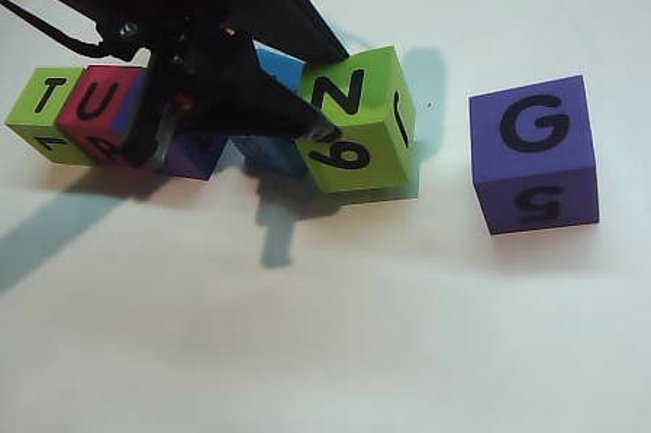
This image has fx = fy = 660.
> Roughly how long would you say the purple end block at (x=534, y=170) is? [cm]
Around 6.8 centimetres.
